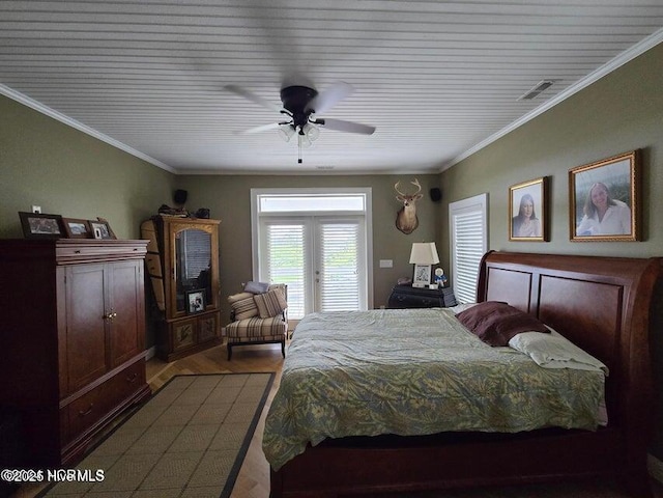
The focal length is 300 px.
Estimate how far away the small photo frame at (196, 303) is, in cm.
404.7
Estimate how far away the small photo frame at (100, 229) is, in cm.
282.4
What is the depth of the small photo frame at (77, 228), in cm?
255.7
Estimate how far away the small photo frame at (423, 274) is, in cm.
430.9
